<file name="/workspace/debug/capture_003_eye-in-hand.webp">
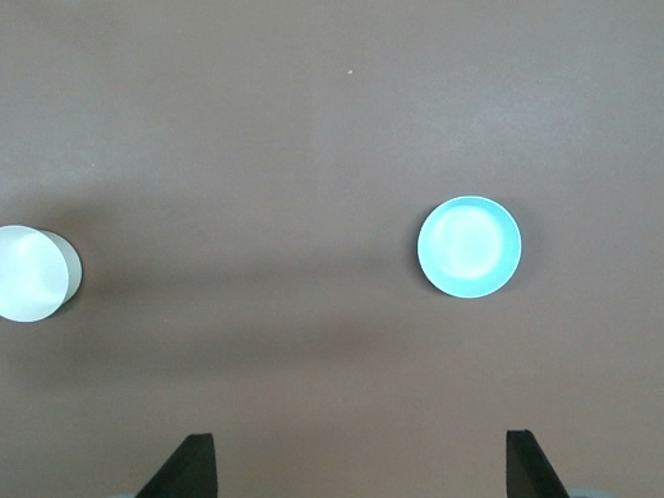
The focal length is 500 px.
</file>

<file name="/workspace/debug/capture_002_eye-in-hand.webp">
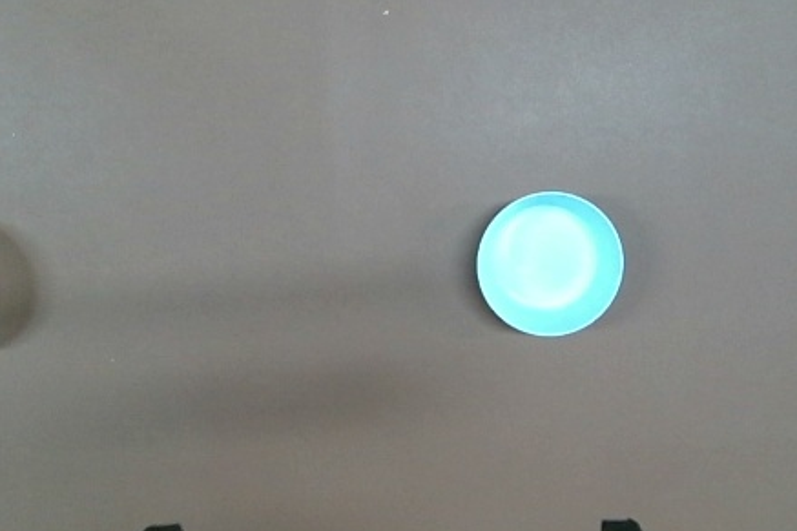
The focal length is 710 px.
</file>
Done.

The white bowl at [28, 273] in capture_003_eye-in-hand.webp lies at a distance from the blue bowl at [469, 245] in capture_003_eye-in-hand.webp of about 54.1 centimeters.
